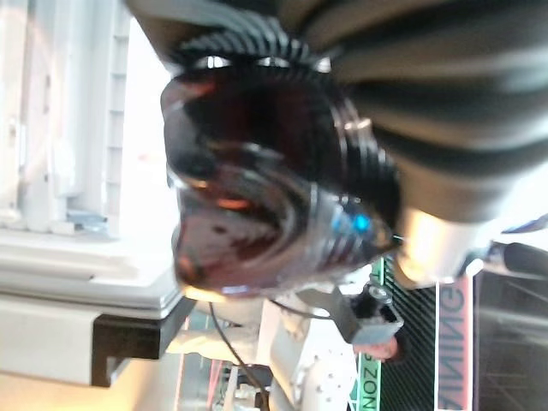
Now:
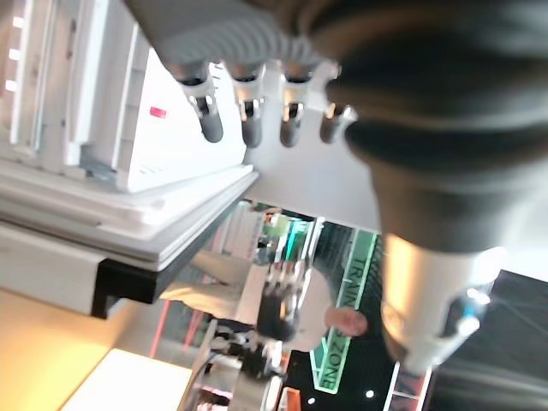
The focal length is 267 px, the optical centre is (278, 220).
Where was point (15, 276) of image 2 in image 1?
[3, 351]
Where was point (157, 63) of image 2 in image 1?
[136, 103]
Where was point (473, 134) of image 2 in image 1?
on the gripper
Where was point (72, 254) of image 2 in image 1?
[63, 316]
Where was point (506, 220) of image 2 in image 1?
on the gripper
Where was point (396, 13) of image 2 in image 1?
on the gripper
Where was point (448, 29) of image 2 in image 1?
on the gripper
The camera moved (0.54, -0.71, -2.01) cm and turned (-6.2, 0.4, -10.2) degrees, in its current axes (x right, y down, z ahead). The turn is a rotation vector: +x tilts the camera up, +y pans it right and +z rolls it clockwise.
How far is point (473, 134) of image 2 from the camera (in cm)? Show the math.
In image 1: it moves with the camera, so can't triangulate
Depth by eye ≈ 5.1 cm
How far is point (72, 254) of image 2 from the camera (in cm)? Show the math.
In image 1: (63, 316)
Lens distortion: small
Corrected for the turn = (63, 316) rotated by (6.2, -0.4, 10.2) degrees = (54, 247)
Parallax in x = 54 - 72 = -18 px
Pixels from centre = 54 - 278 = -224 px
Depth = (focal length * move right - pixels from centre * move ahead) / parallax = (267 * 0.54 - (-224) * (-2.01)) / (-18) = (144.18 - 450.24) / (-18) = -306.06 / (-18) = 17.0 cm
